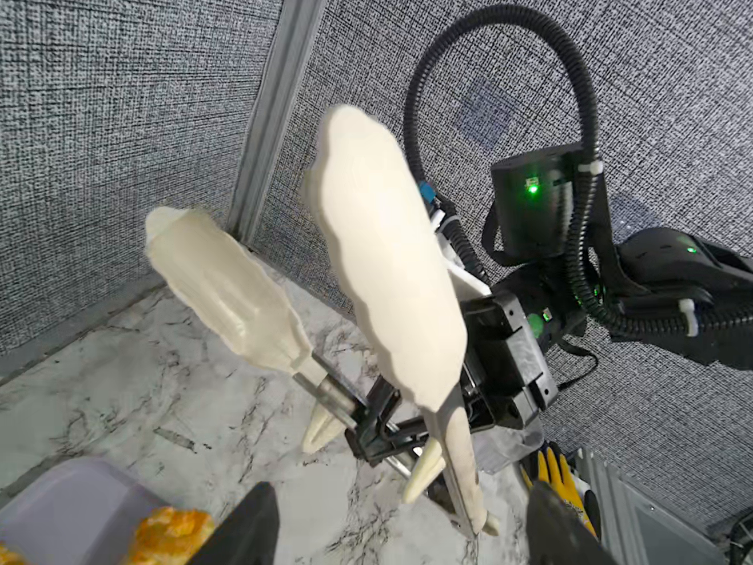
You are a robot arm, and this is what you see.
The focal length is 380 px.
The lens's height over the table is 16.4 inches.
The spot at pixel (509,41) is 16.7 inches above the table.
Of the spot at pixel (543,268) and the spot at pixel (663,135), the spot at pixel (543,268) is lower.
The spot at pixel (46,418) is 0.0 inches above the table.
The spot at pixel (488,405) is 11.2 inches above the table.
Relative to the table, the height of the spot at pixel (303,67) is 10.4 inches.
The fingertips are 13.0 inches off the table.
